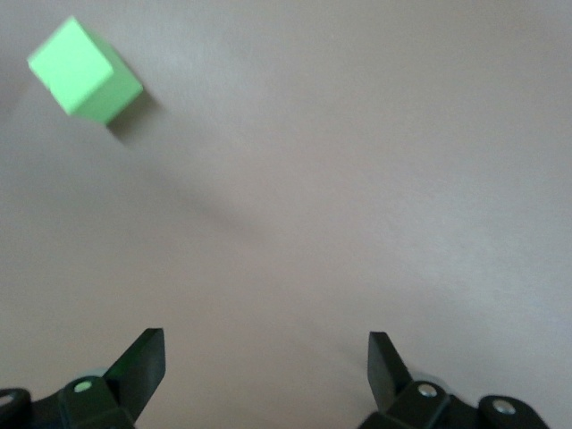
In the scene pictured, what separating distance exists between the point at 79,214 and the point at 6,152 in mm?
107

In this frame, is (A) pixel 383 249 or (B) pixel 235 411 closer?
(A) pixel 383 249

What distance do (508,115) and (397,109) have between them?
4.46 inches

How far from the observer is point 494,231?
363mm

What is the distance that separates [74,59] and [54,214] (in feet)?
0.571

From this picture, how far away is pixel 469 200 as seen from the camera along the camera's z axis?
0.361m

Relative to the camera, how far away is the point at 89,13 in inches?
14.39

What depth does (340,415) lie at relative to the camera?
1.284 ft

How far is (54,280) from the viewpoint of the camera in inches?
15.55

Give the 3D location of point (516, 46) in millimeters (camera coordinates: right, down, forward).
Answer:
(228, -172, 344)

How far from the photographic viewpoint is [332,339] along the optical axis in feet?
1.258

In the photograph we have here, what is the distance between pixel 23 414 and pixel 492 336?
41.2 cm

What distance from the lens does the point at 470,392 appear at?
0.380 metres

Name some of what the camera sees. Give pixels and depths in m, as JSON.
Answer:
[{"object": "green block", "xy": [84, 70], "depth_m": 0.311}]

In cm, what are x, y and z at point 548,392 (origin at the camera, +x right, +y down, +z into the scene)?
(28.3, 19.0, 37.6)

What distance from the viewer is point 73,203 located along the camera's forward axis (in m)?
0.385

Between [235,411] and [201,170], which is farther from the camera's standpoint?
[235,411]
